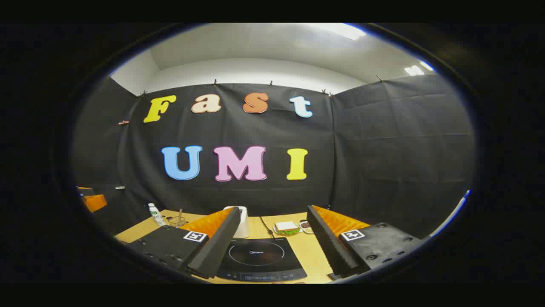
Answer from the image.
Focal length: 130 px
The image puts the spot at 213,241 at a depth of seven centimetres.
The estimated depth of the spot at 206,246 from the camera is six centimetres.
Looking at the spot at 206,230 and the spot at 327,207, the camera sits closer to the spot at 206,230.
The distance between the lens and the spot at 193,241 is six centimetres.
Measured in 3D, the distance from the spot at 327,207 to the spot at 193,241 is one hundred twenty centimetres.
